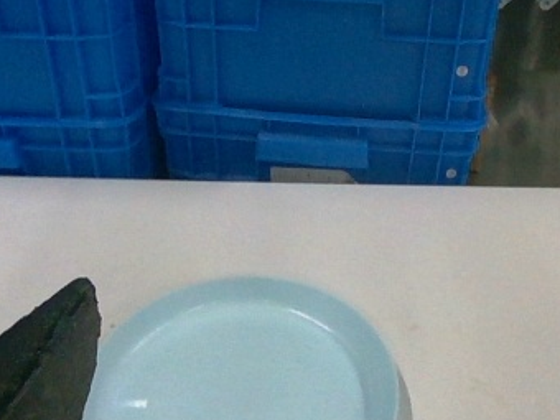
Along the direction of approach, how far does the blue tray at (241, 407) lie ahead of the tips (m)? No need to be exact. 0.19
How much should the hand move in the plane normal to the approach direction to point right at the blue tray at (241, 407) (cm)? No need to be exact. 5 to the left and 25 down
